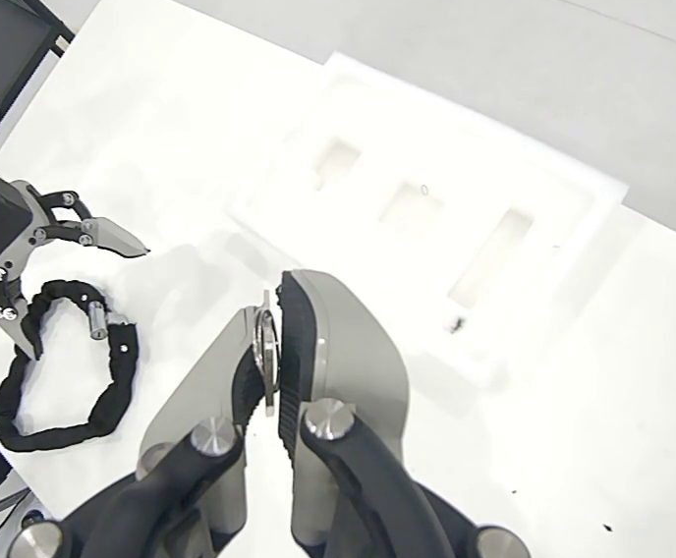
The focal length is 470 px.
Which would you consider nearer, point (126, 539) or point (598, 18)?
point (126, 539)

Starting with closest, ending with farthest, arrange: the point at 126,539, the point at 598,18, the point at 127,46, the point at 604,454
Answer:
1. the point at 126,539
2. the point at 604,454
3. the point at 127,46
4. the point at 598,18

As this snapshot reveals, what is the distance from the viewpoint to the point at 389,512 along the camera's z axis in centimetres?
7.2

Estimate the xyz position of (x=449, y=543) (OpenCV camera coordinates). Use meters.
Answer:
(0.018, 0.044, 0.077)

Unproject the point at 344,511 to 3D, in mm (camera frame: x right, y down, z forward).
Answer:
(1, 41, 81)

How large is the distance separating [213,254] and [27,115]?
387 millimetres

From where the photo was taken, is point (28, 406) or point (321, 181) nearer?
point (321, 181)

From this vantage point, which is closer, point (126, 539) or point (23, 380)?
point (126, 539)

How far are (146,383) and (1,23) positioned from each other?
1058 millimetres

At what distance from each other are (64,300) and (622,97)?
3.947ft

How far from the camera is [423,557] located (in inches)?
2.60

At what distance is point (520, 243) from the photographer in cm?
42.8

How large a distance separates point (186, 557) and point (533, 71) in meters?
1.311

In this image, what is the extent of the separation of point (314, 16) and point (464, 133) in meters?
1.081

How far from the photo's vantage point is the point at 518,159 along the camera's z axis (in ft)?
1.442

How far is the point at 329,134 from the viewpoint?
1.609ft

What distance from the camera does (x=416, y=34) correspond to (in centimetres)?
125.3

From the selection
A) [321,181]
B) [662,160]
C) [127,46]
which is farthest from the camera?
[662,160]

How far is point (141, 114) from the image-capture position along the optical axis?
1.925 ft

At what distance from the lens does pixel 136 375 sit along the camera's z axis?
0.509m

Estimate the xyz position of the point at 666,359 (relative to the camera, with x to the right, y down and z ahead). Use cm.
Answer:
(27.6, 6.7, 40.8)

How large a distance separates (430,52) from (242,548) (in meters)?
1.201

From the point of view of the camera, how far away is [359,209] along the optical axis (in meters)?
0.468
